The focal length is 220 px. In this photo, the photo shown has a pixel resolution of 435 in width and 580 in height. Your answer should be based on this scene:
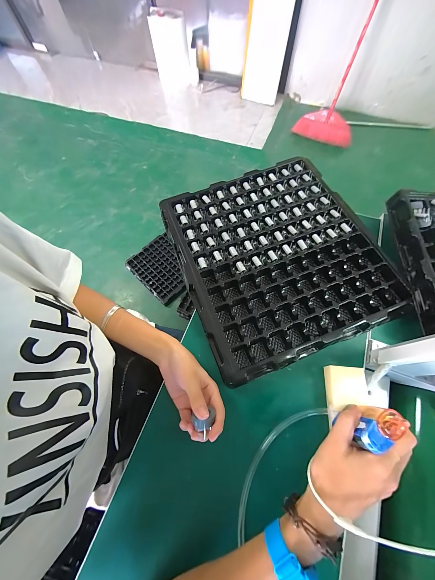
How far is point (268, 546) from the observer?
23.0cm

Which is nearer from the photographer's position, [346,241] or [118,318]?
[118,318]

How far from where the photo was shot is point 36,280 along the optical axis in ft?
0.861

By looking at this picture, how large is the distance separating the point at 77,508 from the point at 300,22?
253.3 cm

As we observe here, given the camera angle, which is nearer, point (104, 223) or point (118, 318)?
point (118, 318)

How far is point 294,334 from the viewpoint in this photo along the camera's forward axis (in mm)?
379

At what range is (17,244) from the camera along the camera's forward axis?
250 mm

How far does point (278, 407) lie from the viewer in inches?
13.36

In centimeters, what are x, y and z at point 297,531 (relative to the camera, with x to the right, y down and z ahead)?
(8.0, 24.3, 22.4)

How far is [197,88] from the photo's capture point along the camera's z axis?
212.3cm

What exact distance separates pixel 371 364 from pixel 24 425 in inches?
17.86

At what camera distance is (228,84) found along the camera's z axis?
7.130ft

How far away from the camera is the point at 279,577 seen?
208 mm

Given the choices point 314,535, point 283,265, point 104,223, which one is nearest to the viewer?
point 314,535

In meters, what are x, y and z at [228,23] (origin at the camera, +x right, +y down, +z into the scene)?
(0.093, -2.176, 1.811)

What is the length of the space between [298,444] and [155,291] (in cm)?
103.6

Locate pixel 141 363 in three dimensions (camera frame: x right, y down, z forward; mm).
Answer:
(-140, 135, 409)

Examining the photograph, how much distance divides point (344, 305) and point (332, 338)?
66 mm

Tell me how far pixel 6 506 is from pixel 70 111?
280.5 centimetres

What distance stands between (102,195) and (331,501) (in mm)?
1936

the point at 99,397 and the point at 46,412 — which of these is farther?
the point at 99,397

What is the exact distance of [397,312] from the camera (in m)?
0.385

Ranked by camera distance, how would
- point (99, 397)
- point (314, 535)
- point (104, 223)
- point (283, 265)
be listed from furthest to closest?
point (104, 223) > point (283, 265) > point (99, 397) > point (314, 535)
